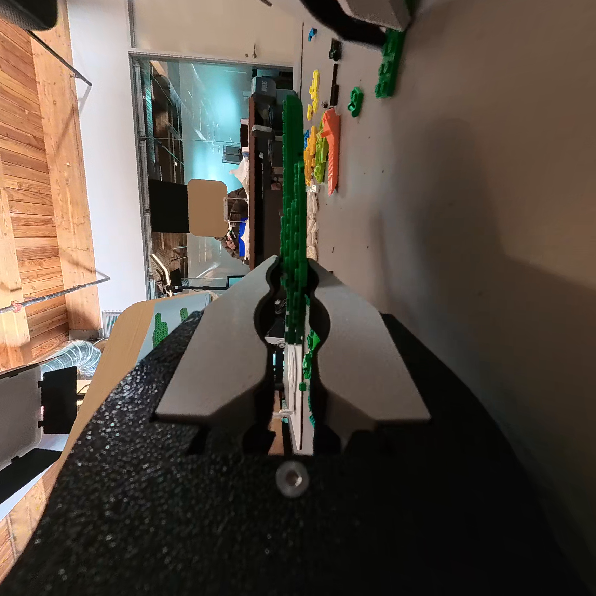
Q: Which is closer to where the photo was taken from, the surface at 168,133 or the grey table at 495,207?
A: The grey table at 495,207.
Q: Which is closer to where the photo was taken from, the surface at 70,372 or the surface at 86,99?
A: The surface at 70,372.
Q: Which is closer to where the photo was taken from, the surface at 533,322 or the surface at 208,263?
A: The surface at 533,322.
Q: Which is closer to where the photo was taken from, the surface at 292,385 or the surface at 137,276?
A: The surface at 292,385.
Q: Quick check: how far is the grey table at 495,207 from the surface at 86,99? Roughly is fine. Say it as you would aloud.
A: Sixteen feet.
